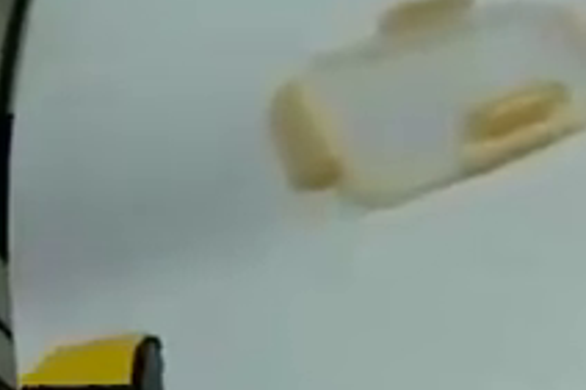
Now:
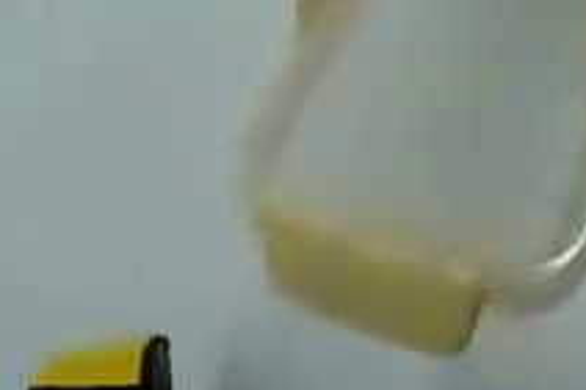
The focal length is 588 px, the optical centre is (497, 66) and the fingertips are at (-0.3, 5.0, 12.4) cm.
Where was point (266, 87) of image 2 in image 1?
[343, 45]
